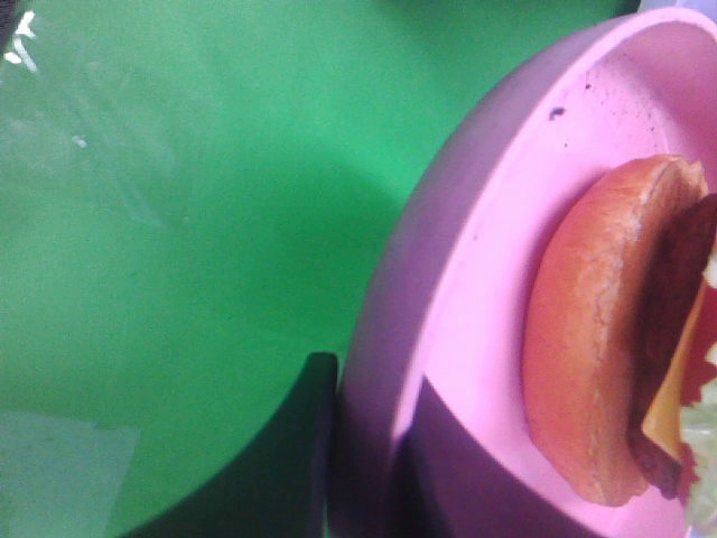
### How much larger is the depth of point <596, 150> than that of point <439, 498>?
0.089 meters

### I need to know: is point <473, 389> nearer the camera than point <427, 401> is? Return a boolean.
false

### between point <33, 413> and point <698, 379> which is further from camera
point <33, 413>

### Need depth of point <65, 47> from the camera.
0.195 meters

### Kindly provide the distance between point <439, 498> and point <65, 47>.
0.196 meters

